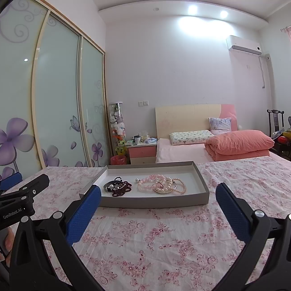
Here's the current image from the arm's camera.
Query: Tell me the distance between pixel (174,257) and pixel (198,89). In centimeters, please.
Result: 246.8 centimeters
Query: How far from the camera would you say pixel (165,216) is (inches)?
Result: 10.4 inches
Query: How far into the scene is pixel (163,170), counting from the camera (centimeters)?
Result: 47.4 centimeters
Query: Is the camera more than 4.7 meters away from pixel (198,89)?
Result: nope
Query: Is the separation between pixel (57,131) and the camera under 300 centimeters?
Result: yep
